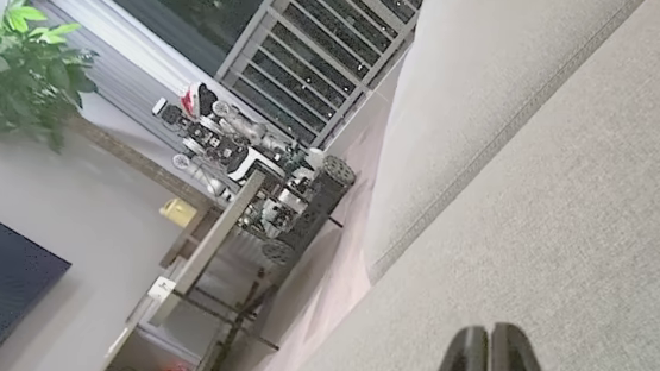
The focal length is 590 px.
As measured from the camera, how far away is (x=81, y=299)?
3.219 m

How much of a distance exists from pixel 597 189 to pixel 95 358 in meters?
3.107

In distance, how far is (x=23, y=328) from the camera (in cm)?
295.9

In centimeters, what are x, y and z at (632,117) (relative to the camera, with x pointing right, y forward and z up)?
(15.5, 28.9, 3.9)

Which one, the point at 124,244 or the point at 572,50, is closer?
the point at 572,50

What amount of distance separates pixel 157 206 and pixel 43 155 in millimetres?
626

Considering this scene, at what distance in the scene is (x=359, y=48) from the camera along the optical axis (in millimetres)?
4280

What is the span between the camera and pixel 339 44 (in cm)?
431.6

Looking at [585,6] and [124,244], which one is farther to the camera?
[124,244]

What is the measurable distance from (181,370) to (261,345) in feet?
1.392

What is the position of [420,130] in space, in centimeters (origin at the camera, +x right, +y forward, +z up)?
(12.7, 85.0, 7.9)

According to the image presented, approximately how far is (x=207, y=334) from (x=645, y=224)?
301.5 centimetres

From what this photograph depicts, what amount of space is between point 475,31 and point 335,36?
3.404 m

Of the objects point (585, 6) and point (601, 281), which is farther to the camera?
point (585, 6)

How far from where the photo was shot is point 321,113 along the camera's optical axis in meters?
4.583

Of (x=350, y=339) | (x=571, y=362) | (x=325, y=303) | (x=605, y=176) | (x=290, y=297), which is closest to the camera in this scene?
(x=571, y=362)

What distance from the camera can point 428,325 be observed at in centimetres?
34.3

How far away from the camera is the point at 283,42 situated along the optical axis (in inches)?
173.94

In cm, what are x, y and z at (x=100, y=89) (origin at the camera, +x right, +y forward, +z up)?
(-140.1, 432.6, 57.0)

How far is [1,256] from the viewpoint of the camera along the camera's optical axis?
3.134m

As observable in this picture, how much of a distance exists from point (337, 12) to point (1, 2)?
2022 millimetres

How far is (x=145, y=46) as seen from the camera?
14.705ft

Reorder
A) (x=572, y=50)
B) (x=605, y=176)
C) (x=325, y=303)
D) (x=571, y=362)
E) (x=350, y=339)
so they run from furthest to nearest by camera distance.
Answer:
(x=325, y=303) > (x=572, y=50) > (x=350, y=339) > (x=605, y=176) > (x=571, y=362)
